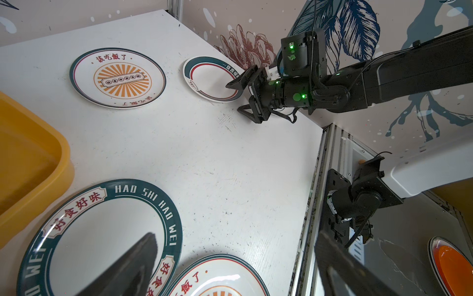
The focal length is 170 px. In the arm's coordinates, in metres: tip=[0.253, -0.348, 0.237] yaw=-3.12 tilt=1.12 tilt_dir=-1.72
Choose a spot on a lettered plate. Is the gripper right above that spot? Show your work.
Lettered plate: at (97, 225)
Where the gripper would land: (187, 262)
Offset right in the picture ≈ -0.136 m
Offset up in the picture ≈ 0.041 m
Picture right, in the arm's axes = (cos(yaw), sin(yaw)) = (cos(-3.12), sin(-3.12)) = (-1.000, -0.022)
Picture up, in the arm's axes = (-sin(yaw), cos(yaw)) = (0.022, -1.000)
Move = offset right * picture right + offset up * picture up = -0.136 * (-1.000, -0.022) + 0.041 * (0.022, -1.000) = (0.137, -0.038) m
Target = tip + move = (0.253, -0.348) + (0.137, -0.038) = (0.390, -0.386) m
Length of the move = sqrt(0.137^2 + (-0.038)^2) = 0.142 m
Lined up (within 0.02 m)? 0.142 >= 0.02, so no
